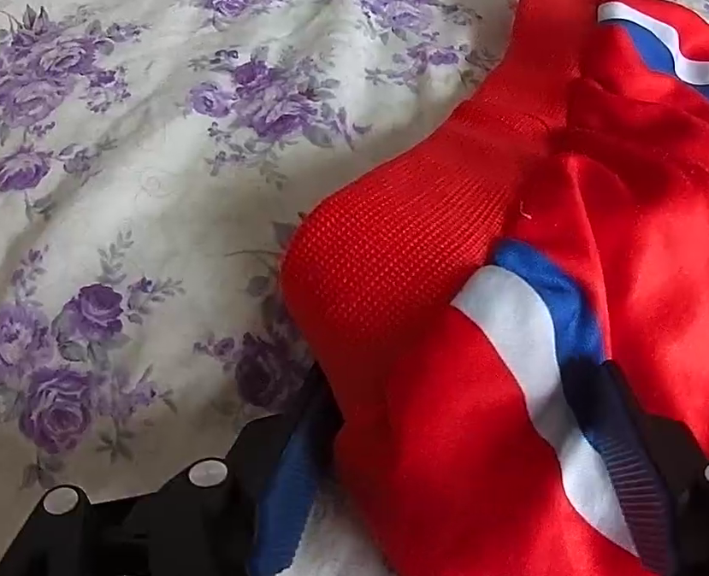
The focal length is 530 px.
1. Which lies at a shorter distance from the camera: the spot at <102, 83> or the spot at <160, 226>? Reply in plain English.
The closer one is the spot at <160, 226>.
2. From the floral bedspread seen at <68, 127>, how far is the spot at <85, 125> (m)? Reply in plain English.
I get 0.006 m.
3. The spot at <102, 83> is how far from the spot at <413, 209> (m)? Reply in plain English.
approx 0.122 m
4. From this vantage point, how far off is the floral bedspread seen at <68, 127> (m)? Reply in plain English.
About 0.144 m.
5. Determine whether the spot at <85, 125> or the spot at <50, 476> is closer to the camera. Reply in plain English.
The spot at <50, 476>, I think.
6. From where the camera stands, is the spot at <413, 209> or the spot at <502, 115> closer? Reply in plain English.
Going with the spot at <413, 209>.
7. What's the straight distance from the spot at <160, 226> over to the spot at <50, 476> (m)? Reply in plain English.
I'd say 0.069 m.
